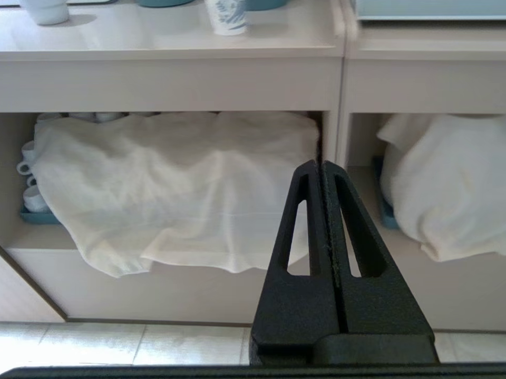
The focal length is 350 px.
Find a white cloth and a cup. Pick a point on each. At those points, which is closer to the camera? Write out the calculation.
White cloth: at (164, 185), depth: about 80.2 cm
Cup: at (220, 16), depth: about 51.0 cm
Depths: 51.0 < 80.2
Answer: cup
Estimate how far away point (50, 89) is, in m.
0.550
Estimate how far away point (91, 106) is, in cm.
57.1
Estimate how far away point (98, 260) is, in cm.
84.3
